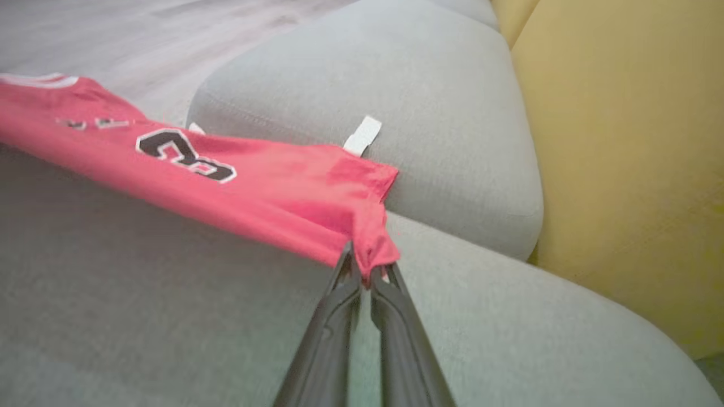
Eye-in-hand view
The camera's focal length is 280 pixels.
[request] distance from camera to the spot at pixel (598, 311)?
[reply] 25.4 centimetres
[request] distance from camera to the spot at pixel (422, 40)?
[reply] 64.3 centimetres
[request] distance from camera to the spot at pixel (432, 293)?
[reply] 20.5 centimetres
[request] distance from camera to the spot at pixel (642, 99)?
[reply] 36.3 centimetres
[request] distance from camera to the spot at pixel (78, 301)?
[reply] 13.9 centimetres
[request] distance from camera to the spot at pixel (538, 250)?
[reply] 45.8 centimetres
